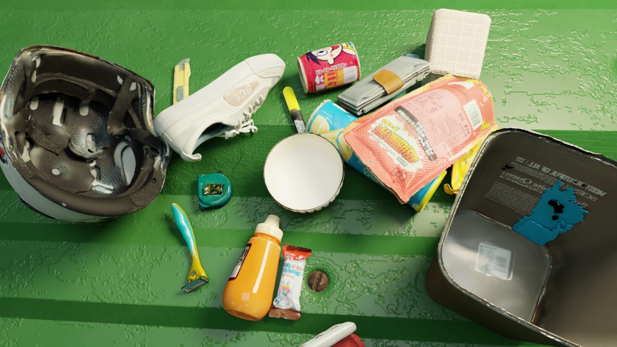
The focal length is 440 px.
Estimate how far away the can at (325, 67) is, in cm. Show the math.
Opposite edges: (299, 75), (359, 59)
Actual size ≈ 10.2 cm
Size in pixels = √((359 − 299)² + (75 − 59)²) = 62 px
Distance from the camera = focal length × actual size ÷ size in pixels = 440 × 10.2 ÷ 62 = 72.4 cm
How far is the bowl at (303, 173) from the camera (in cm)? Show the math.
Opposite edges: (263, 173), (344, 173)
Actual size ≈ 12.0 cm
Size in pixels = 344 − 263 = 81 px
Distance from the camera = focal length × actual size ÷ size in pixels = 440 × 12.0 ÷ 81 = 65.2 cm
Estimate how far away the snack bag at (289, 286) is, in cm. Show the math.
Opposite edges: (299, 247), (284, 318)
Actual size ≈ 10.3 cm
Size in pixels = √((299 − 284)² + (318 − 247)²) = 73 px
Distance from the camera = focal length × actual size ÷ size in pixels = 440 × 10.3 ÷ 73 = 62.1 cm
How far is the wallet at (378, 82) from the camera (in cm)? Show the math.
Opposite edges: (344, 108), (424, 60)
Actual size ≈ 14.6 cm
Size in pixels = √((424 − 344)² + (108 − 60)²) = 93 px
Distance from the camera = focal length × actual size ÷ size in pixels = 440 × 14.6 ÷ 93 = 69.1 cm
